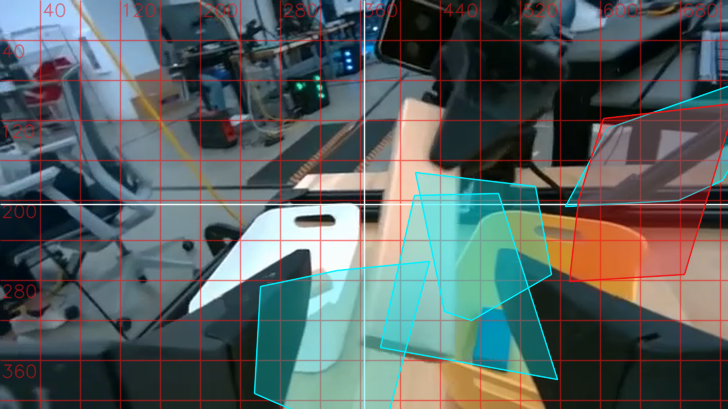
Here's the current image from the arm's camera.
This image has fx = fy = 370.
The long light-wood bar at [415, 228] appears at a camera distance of 149 mm.
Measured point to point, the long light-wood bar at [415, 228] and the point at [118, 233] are 1945 mm apart.
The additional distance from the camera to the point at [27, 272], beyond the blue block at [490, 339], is 1546 mm.
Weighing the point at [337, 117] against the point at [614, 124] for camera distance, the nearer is the point at [614, 124].
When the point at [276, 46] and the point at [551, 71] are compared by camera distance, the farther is the point at [276, 46].
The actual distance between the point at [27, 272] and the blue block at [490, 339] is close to 2428 mm.
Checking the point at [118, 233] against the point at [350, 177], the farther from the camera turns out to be the point at [118, 233].
